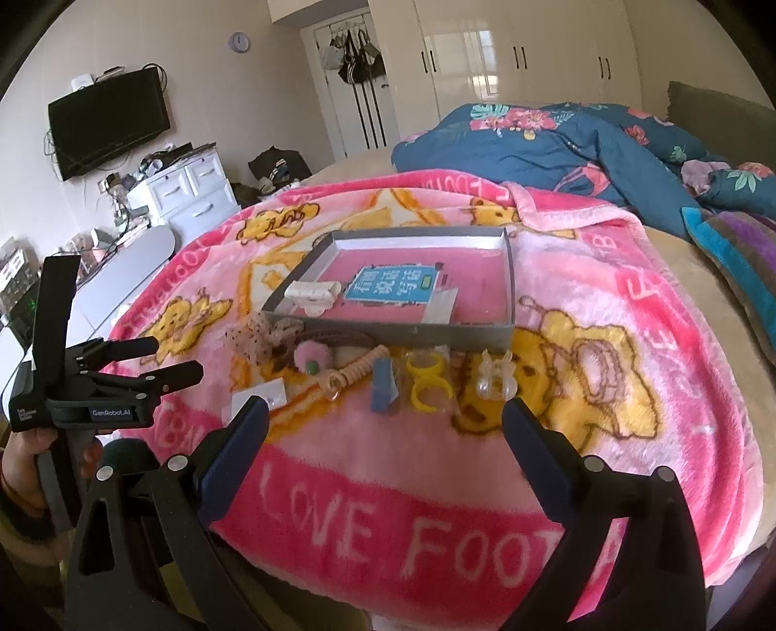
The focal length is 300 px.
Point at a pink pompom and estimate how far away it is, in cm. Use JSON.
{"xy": [314, 358], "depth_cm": 28.9}
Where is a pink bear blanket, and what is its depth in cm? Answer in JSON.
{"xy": [411, 518], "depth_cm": 18.1}
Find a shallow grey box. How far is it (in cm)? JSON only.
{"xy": [392, 334], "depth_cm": 31.6}
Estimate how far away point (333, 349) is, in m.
0.336
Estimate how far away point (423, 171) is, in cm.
64.7
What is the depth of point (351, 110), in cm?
280.4
